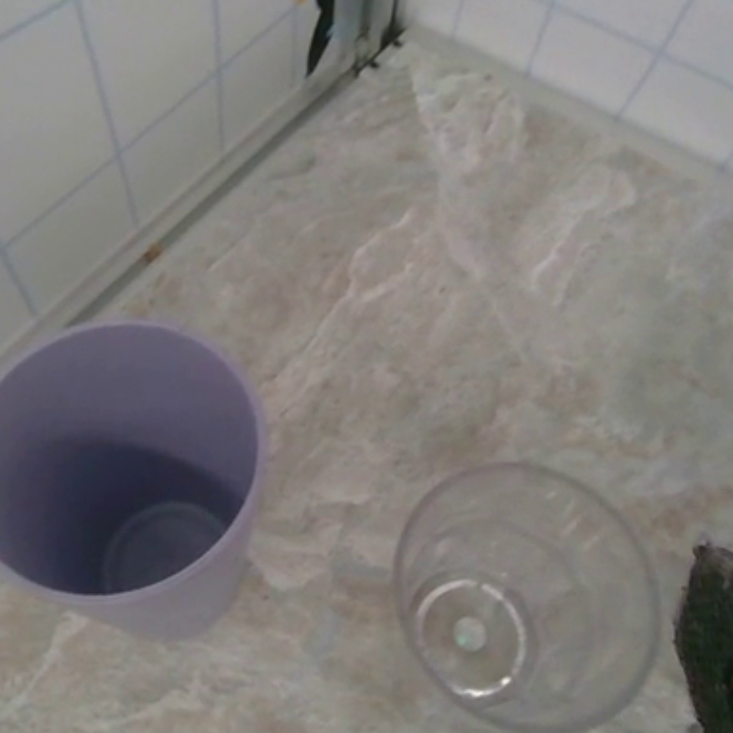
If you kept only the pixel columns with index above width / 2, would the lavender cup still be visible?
No.
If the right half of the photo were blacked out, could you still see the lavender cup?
Yes.
